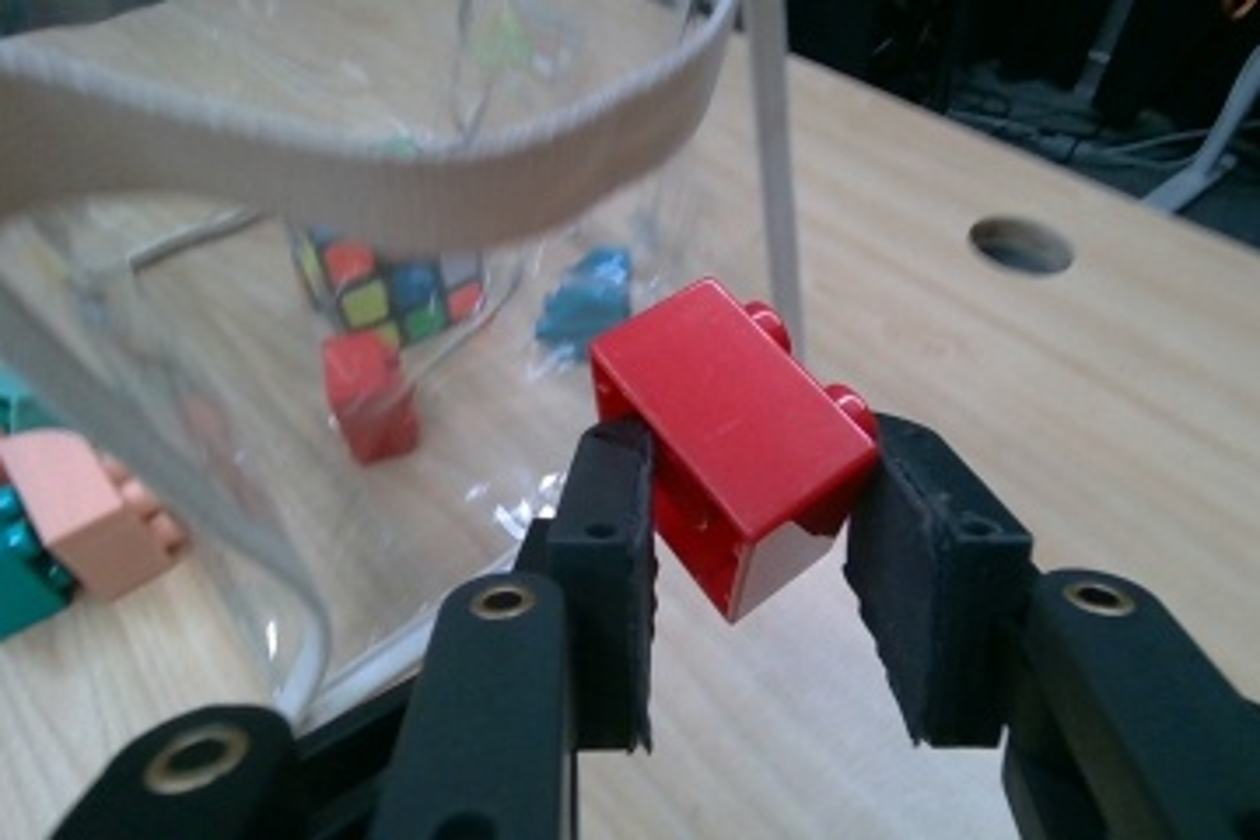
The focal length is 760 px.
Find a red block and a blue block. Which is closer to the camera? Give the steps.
Red block: pixel (372, 404), depth ≈ 24.4 cm
Blue block: pixel (5, 582), depth ≈ 20.3 cm
Compare the depths: 20.3 < 24.4
Answer: blue block
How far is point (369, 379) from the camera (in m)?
0.245
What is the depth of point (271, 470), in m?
0.257
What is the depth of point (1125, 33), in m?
1.719
